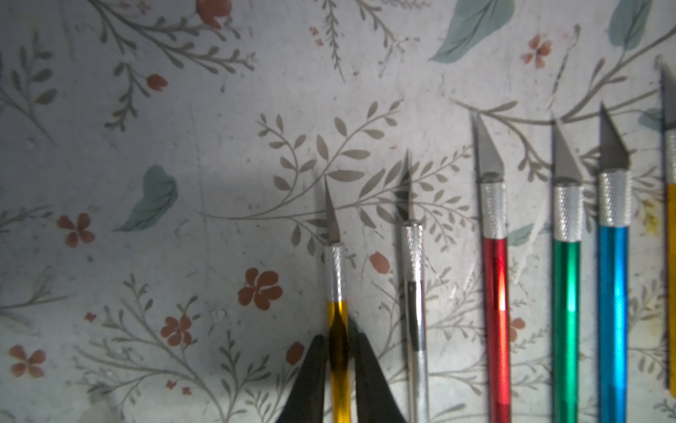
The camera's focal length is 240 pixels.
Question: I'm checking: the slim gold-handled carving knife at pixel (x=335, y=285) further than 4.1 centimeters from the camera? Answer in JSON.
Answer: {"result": true}

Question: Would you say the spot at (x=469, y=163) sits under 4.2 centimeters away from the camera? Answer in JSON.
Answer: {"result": false}

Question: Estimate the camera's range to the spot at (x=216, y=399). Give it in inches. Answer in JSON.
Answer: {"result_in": 3.8}

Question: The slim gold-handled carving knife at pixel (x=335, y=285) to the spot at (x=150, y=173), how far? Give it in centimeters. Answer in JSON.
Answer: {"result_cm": 7.6}

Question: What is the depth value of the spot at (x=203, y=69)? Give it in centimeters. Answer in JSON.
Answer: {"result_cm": 8.0}

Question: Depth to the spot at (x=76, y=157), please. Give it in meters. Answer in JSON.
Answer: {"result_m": 0.082}

